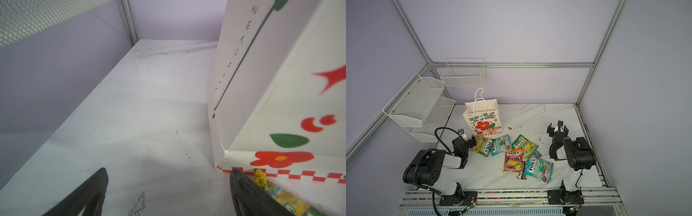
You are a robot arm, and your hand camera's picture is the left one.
**In the wrist camera image, what side-to-side and up-down translation aligns the tool tip with the green-yellow packet near (281, 198)? I need it in cm.**
right by 10.3 cm, down by 3.3 cm

